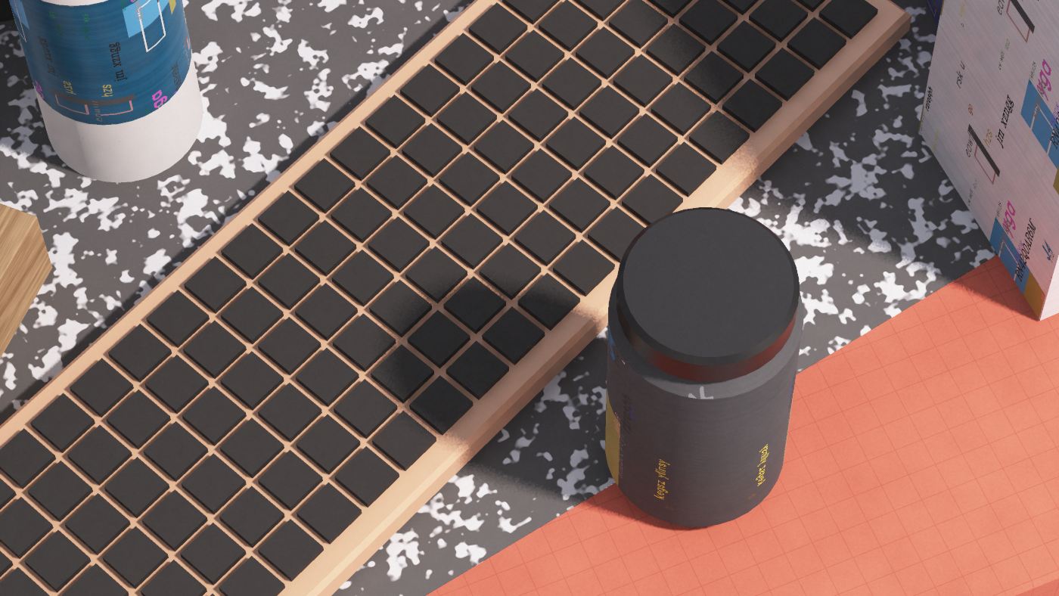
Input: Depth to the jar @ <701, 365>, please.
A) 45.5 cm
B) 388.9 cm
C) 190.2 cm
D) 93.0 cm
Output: D
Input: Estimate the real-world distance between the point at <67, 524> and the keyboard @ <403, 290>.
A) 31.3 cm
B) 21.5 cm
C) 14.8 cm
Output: C
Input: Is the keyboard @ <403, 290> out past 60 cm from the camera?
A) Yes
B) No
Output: A
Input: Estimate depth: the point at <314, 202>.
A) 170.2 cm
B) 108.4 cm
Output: B
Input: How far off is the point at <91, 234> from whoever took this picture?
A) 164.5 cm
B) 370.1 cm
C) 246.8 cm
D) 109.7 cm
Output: D
